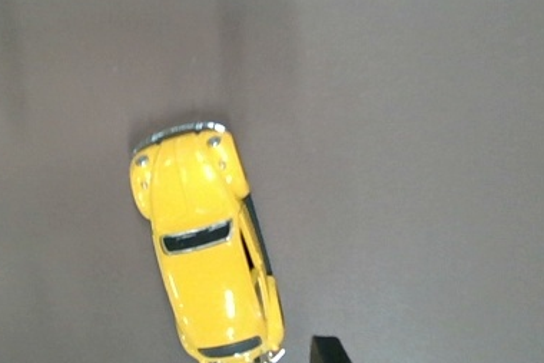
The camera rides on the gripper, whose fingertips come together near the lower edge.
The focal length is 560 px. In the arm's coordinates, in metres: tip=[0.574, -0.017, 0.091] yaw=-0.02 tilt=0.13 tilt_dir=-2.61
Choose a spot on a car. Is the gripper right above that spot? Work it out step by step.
Car: pixel (205, 247)
Where the gripper would land: (175, 274)
Gap right in the image ≈ 0.012 m
Gap up in the image ≈ 0.011 m
Image right, in the arm's axes = (cos(yaw), sin(yaw)) = (cos(-0.02), sin(-0.02)) = (1.000, -0.020)
Image up, in the arm's axes = (-sin(yaw), cos(yaw)) = (0.020, 1.000)
Move = gap right * image right + gap up * image up = 0.012 * (1.000, -0.020) + 0.011 * (0.020, 1.000) = (0.012, 0.011) m
New position = tip + move = (0.574, -0.017) + (0.012, 0.011) = (0.586, -0.006) m
Distance to move = sqrt(0.012^2 + 0.011^2) = 0.016 m
Lined up (within 0.02 m)? 0.016 < 0.02, so yes
